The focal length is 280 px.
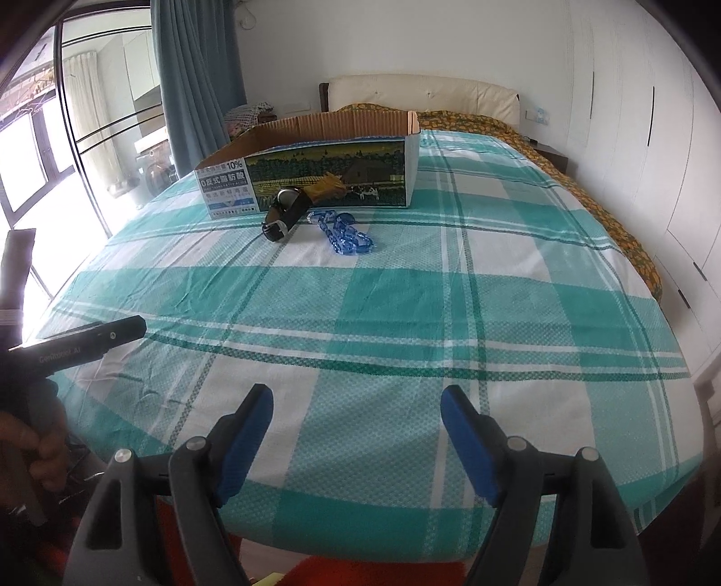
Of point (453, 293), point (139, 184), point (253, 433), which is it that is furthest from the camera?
point (139, 184)

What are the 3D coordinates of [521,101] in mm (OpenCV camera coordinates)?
(1498, -1901, 1612)

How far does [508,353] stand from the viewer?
0.157 m

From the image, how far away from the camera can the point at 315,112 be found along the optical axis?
207.0 cm

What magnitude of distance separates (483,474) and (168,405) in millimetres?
185

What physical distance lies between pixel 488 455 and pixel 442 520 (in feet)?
0.209

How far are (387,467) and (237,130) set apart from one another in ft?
8.100

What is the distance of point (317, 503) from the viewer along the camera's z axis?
0.109m

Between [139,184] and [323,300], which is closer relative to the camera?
[323,300]

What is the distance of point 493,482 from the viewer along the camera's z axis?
0.193ft

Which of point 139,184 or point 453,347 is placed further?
point 139,184

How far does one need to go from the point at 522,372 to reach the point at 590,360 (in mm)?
64

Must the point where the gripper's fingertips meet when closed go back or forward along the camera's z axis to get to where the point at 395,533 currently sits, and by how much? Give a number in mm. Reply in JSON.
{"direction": "back", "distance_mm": 33}

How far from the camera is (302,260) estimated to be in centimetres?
24.3

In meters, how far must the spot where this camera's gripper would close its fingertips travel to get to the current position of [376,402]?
0.024

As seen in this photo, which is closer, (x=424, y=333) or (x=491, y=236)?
(x=424, y=333)

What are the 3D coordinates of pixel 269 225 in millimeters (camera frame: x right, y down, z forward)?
(-84, -84, 253)

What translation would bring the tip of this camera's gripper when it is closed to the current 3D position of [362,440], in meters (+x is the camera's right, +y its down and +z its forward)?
(0.003, 0.030, 0.002)

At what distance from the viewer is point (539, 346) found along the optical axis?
0.156 m

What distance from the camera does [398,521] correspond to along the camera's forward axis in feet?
0.329

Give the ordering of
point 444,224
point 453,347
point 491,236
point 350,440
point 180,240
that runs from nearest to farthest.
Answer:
point 350,440
point 453,347
point 491,236
point 444,224
point 180,240

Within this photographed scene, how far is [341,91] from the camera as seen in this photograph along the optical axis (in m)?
1.792

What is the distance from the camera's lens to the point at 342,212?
0.984 ft

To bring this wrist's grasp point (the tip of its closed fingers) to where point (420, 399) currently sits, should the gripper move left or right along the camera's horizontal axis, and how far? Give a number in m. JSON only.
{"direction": "right", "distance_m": 0.035}

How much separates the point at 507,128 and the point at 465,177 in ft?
6.936

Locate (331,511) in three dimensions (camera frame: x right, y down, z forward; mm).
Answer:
(-11, 95, 106)

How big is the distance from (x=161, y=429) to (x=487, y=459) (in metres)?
0.183
